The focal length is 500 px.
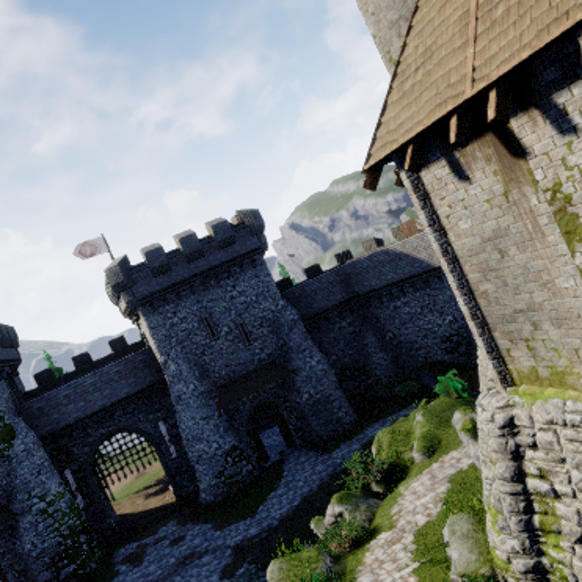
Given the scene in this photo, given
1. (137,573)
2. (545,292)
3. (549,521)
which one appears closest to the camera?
(545,292)

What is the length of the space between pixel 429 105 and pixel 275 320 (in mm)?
28132

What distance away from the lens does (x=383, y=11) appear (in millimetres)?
14019

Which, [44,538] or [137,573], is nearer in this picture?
[137,573]

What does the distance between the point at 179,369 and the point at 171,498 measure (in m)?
11.6

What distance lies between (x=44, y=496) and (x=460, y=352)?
29.3 meters

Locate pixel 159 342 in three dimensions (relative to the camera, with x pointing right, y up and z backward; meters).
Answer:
(-9.16, -3.55, -33.80)

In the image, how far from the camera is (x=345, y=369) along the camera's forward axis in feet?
133

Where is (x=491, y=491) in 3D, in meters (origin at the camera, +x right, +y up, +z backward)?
(4.33, -4.39, -11.53)

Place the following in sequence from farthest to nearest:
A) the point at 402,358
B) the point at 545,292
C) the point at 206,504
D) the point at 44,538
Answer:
the point at 402,358 > the point at 206,504 > the point at 44,538 > the point at 545,292

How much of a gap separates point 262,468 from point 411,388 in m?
12.4

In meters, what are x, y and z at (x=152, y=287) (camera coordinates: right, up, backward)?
(-9.56, 0.21, -33.59)

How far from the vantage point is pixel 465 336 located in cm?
3662

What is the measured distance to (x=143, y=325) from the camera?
34.8m

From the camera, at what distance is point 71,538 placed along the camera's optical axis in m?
30.0

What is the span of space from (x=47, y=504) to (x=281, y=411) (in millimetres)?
16377

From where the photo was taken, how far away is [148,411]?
36129 mm

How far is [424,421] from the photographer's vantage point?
2459 centimetres

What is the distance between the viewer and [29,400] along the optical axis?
36.1 metres

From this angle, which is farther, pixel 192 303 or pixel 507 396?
pixel 192 303

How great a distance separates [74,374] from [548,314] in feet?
117

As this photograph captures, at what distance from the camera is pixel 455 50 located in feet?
29.7

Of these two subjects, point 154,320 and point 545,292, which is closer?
point 545,292
